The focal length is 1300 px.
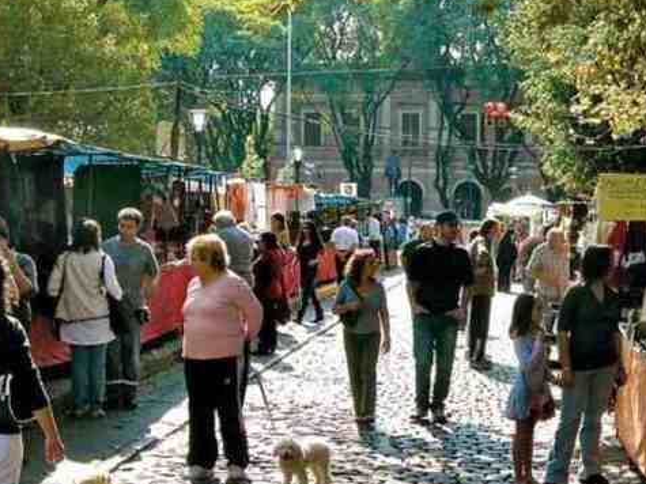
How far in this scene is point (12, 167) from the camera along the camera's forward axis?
1339 centimetres

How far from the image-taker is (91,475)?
22.6 ft

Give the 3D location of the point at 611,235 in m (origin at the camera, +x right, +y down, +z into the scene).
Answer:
(3.88, -0.08, 17.48)

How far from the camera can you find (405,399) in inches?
519

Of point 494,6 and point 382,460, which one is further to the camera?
point 494,6

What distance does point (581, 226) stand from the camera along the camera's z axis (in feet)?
95.1

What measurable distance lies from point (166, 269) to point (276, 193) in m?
15.8

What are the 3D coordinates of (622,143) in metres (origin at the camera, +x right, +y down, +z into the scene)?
(5.72, -1.89, 24.80)

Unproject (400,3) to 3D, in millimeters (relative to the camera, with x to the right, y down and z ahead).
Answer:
(4072, -12537, 68220)

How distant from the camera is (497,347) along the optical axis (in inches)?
733

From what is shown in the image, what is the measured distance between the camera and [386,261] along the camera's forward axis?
135 ft

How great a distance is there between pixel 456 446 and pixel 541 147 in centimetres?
2420

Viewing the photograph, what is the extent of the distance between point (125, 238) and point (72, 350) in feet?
3.96

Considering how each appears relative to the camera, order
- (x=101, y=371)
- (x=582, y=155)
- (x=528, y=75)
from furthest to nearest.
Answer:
1. (x=528, y=75)
2. (x=582, y=155)
3. (x=101, y=371)

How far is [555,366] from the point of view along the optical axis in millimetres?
13876

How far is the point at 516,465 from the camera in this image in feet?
29.0

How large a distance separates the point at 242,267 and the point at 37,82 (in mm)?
19535

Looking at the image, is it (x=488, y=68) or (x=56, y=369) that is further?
(x=488, y=68)

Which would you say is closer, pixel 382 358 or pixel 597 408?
pixel 597 408

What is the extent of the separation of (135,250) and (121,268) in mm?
207

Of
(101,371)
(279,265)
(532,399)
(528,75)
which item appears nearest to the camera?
(532,399)

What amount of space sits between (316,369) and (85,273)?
5.30 m

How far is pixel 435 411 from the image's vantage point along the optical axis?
38.2 ft
